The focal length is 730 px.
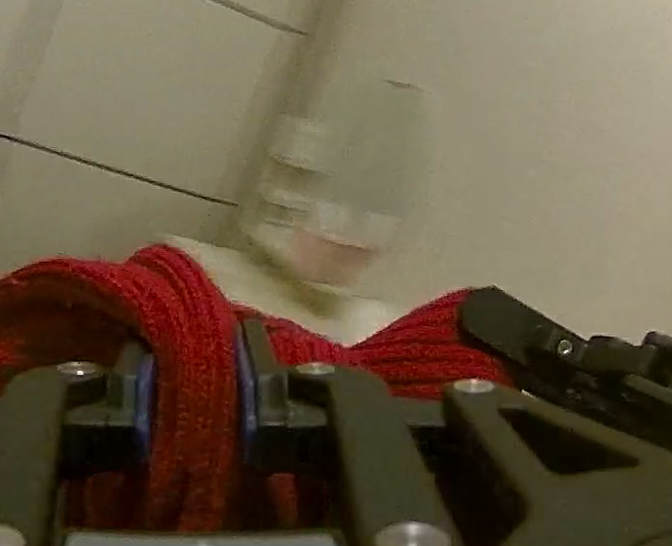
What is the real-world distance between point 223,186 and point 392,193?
2.299 feet

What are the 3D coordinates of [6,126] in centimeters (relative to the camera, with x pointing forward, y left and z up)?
(190.4, 91.2, 40.1)

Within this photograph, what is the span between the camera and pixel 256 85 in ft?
7.63

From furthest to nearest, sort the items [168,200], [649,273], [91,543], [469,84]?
[168,200], [469,84], [649,273], [91,543]

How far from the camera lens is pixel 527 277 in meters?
1.54

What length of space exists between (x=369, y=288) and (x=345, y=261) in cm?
11.5

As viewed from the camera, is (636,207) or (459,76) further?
(459,76)

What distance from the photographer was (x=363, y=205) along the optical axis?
1.95m

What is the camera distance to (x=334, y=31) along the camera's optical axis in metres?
2.26

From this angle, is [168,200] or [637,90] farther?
[168,200]

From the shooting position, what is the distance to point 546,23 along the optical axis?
1.65 metres

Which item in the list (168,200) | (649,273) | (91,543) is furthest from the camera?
(168,200)

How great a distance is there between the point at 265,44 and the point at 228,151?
0.36 metres

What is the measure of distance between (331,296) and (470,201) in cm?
46.1

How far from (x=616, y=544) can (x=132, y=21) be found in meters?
2.18

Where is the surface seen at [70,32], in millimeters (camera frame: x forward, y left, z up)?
(1927, 738, 674)

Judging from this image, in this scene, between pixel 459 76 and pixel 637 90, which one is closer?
pixel 637 90

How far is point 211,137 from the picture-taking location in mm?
2287

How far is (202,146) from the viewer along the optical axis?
2277 millimetres

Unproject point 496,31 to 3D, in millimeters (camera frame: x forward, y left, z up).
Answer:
(1765, -414, 585)

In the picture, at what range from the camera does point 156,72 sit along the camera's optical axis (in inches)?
83.23

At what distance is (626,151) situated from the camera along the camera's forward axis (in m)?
1.43

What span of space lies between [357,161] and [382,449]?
6.419 ft
